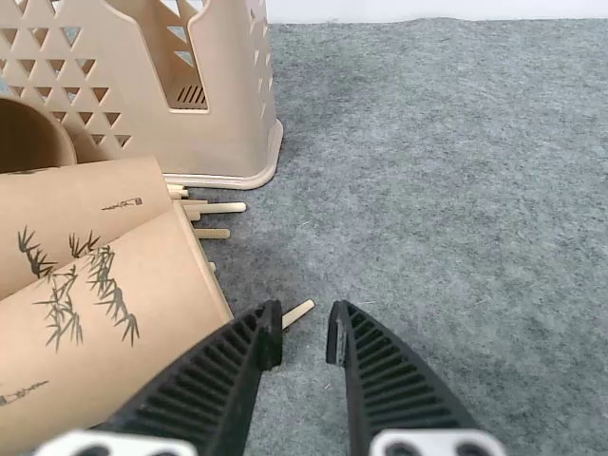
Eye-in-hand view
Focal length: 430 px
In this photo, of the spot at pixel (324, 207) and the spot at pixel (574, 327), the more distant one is the spot at pixel (324, 207).
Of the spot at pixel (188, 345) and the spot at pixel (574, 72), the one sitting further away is the spot at pixel (574, 72).
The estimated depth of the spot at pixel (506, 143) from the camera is 28.9 cm.
